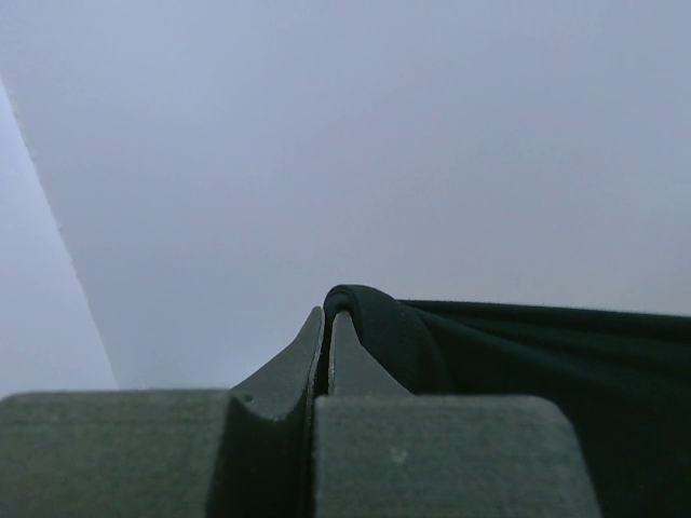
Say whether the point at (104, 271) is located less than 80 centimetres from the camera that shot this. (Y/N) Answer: Y.
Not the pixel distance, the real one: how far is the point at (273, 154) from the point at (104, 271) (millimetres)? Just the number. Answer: 316
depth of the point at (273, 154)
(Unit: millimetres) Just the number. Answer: 549
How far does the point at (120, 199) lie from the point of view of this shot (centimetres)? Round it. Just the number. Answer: 57
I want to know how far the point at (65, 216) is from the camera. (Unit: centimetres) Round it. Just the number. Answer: 58
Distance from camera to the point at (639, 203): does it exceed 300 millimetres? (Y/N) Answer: Y.
